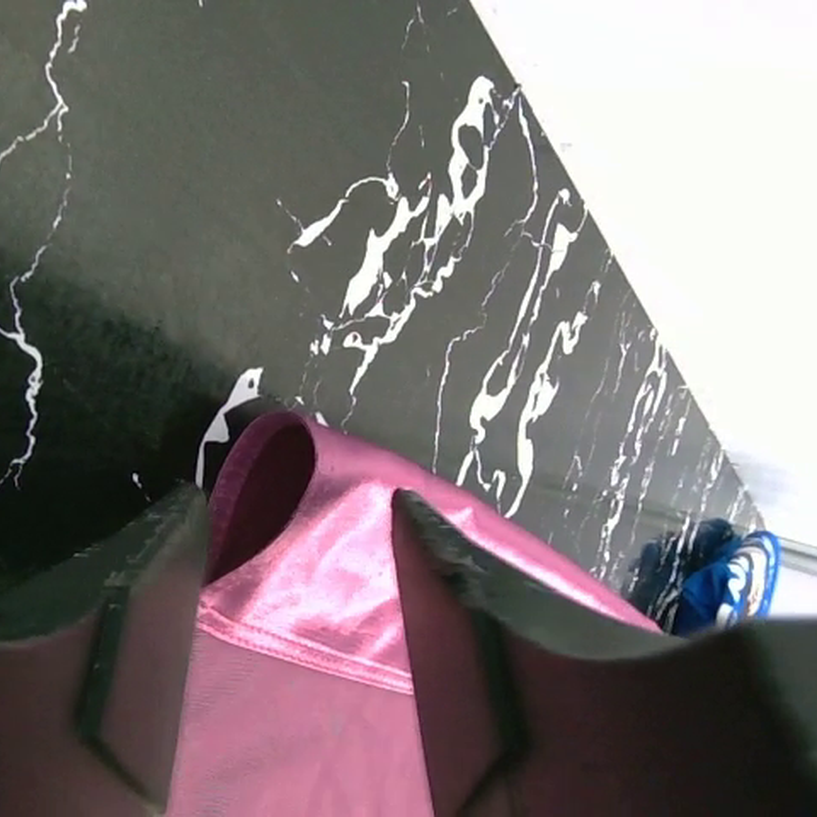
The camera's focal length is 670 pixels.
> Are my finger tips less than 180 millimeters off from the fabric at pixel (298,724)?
yep
